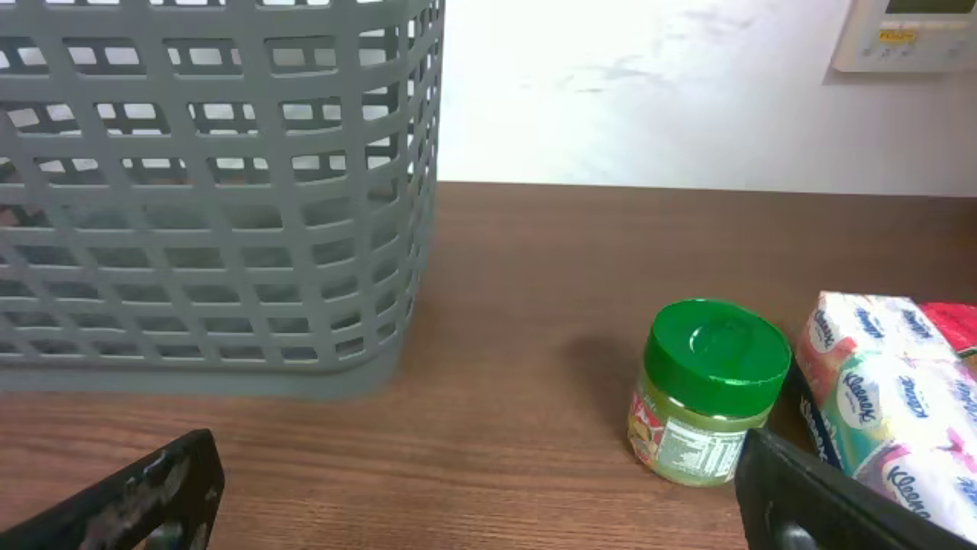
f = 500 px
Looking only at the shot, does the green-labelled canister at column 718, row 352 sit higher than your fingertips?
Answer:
Yes.
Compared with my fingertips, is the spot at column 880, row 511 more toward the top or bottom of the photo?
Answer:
Bottom.
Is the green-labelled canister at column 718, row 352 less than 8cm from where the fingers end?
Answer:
No.
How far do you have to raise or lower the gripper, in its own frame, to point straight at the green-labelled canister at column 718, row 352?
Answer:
6.1cm down.
